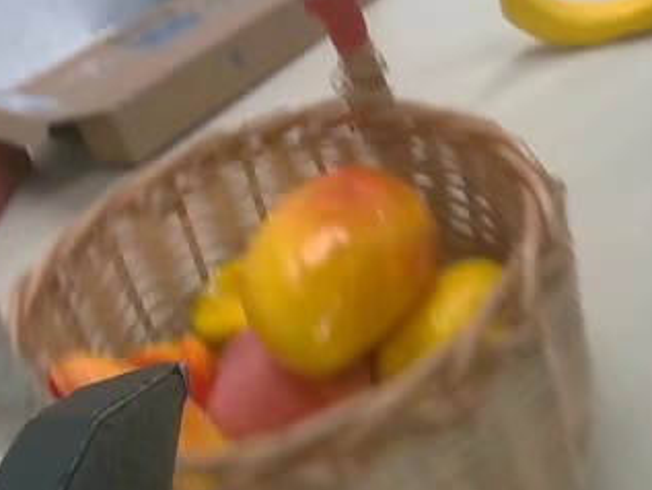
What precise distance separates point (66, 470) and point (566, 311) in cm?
16.8

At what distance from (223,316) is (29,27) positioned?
2.073 feet

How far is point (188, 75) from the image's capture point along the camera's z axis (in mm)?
632

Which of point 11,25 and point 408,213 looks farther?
point 11,25

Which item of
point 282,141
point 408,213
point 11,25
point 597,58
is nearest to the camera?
point 408,213

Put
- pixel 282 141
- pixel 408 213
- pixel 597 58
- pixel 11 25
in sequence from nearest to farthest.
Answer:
pixel 408 213 < pixel 282 141 < pixel 597 58 < pixel 11 25

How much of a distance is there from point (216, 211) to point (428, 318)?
130 mm

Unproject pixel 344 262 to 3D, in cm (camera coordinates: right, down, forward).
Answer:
(0.6, 0.6, 24.4)

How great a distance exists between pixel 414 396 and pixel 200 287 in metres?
0.18

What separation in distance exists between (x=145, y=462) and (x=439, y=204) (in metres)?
0.24

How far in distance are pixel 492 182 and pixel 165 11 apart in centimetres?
55.8

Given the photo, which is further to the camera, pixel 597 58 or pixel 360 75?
pixel 597 58

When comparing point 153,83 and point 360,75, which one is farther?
point 153,83

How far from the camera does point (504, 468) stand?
20.3 cm

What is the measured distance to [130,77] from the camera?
63.4cm

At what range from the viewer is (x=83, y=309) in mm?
296

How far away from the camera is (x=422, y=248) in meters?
0.26

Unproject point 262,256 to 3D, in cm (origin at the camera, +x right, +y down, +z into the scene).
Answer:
(-1.9, 0.4, 25.1)

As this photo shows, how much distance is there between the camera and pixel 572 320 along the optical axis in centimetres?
21.7

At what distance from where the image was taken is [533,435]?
0.20 meters

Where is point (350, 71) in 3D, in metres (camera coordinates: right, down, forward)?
(0.009, -0.059, 0.285)

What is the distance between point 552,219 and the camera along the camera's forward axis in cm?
21.0

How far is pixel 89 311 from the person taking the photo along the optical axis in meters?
0.30
